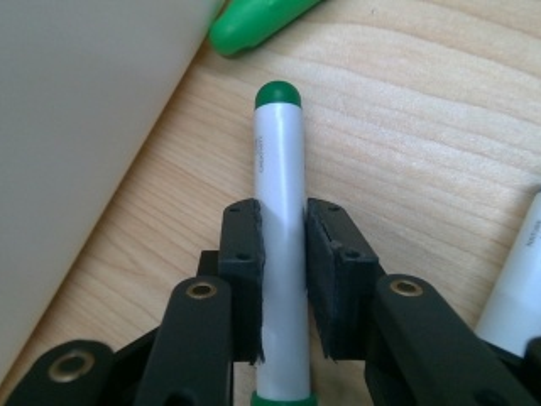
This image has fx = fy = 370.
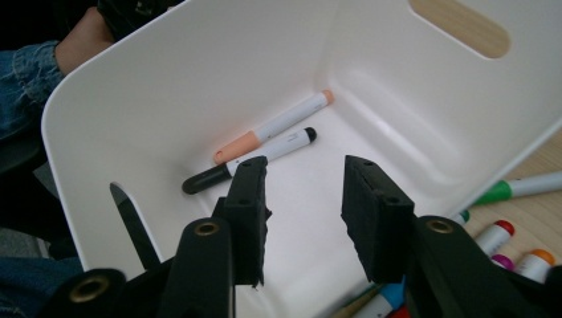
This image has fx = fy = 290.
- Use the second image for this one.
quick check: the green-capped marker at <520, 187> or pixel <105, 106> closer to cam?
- pixel <105, 106>
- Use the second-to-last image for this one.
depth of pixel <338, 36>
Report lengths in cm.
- roughly 13 centimetres
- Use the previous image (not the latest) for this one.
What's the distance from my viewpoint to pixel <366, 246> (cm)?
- roughly 8 centimetres
